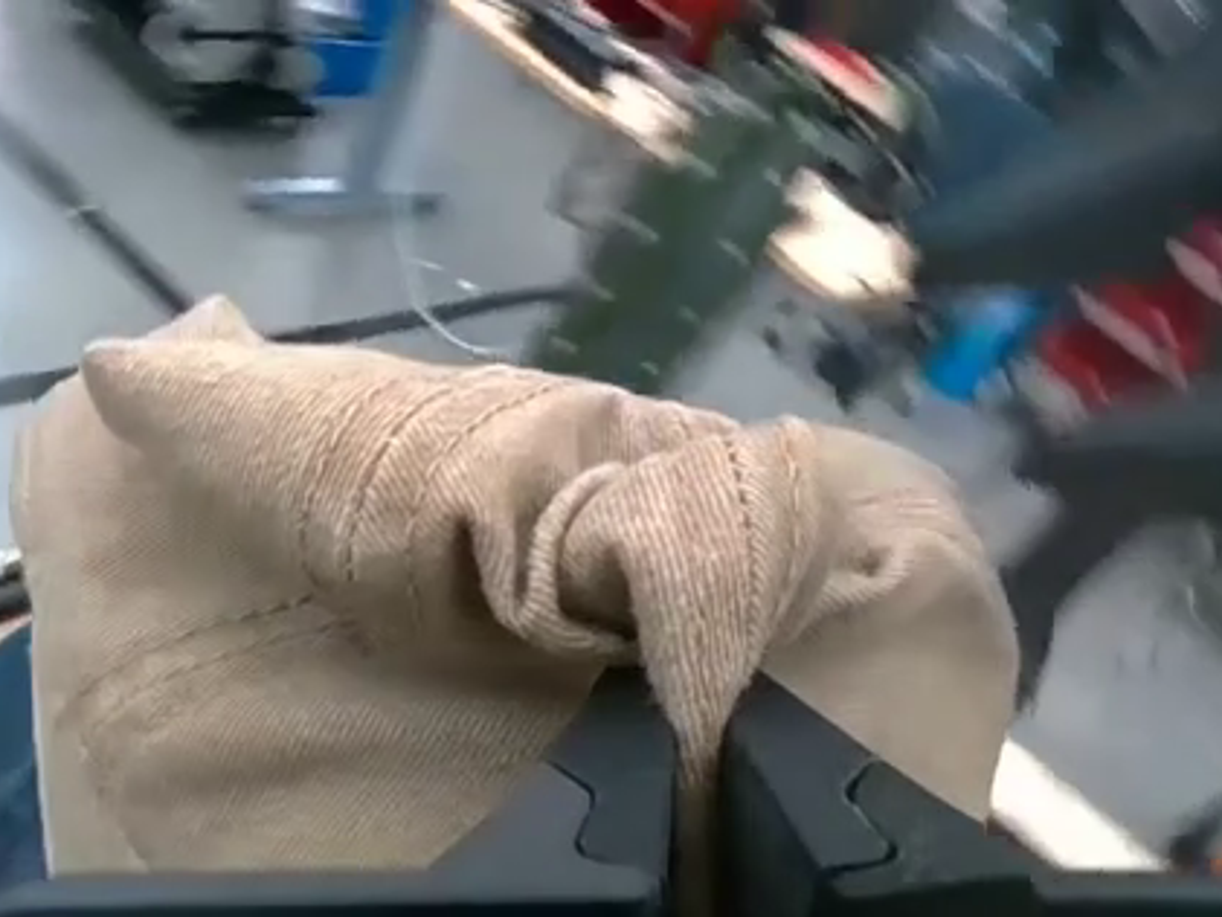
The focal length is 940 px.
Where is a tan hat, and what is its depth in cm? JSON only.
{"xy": [361, 541], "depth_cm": 10.0}
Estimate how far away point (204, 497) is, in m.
0.114
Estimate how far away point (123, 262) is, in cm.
233.2
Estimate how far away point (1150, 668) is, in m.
3.330
